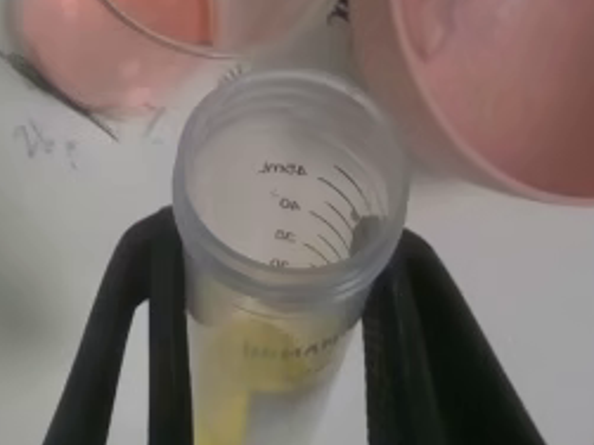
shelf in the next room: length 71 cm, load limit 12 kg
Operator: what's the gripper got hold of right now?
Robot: a clear plastic tube with markings
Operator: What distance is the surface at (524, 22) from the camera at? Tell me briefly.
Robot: Maybe 13.4 in.
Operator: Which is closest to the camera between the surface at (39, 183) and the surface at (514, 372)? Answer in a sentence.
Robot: The closer one is the surface at (39, 183).
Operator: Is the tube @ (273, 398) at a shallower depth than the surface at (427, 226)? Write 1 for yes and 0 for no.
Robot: 1
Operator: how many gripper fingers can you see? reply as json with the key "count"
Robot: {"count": 2}
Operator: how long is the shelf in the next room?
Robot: 71 cm
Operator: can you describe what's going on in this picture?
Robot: a gripper with dark fingers is holding a clear plastic tube with measurement marks, seen from above over a white surface. there's something yellow toward the lower part of the tube. pinkish containers sit near the top of the view, and there's some dark handwriting on the surface.
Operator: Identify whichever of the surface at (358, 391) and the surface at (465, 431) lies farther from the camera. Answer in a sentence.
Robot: The surface at (358, 391) is more distant.
